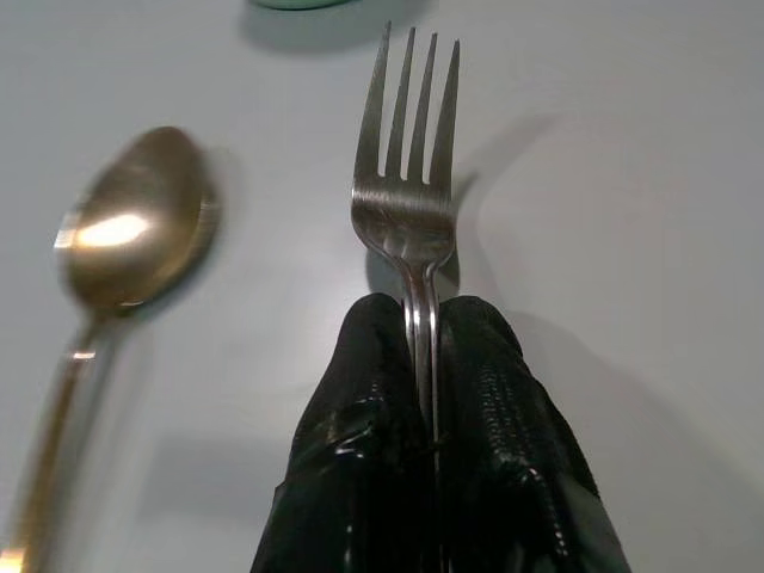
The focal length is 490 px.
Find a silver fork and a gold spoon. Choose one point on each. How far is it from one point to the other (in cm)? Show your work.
Silver fork: at (401, 214), depth ≈ 11.5 cm
Gold spoon: at (139, 233), depth ≈ 12.6 cm
Difference across the image ≈ 6.8 cm
Depth difference = 12.6 - 11.5 = 1.1 cm
Distance = √(difference across the image² + depth difference²) = √(6.8² + 1.1²) = 6.9 cm
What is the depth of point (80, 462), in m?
0.107
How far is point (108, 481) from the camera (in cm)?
10.5
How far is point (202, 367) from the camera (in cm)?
11.6
